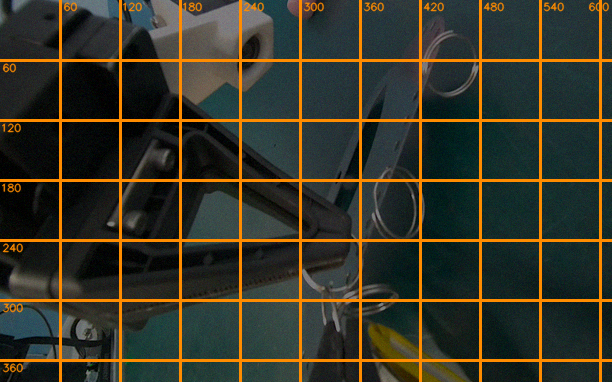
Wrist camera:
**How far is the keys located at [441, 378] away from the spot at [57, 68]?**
I'd say 141mm.

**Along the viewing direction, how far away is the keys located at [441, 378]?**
It's about 112mm away.

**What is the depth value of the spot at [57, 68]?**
Depth: 75mm.

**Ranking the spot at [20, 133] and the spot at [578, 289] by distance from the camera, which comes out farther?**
The spot at [578, 289] lies farther out.

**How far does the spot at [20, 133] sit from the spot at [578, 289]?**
Somewhere around 151mm.

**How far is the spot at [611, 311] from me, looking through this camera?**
It's roughly 85mm from the lens.

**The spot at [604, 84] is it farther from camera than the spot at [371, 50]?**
no

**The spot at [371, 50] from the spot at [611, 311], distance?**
178mm

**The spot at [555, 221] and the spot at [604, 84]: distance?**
Around 50mm, point to point.

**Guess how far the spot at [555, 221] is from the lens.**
About 100mm from the camera.

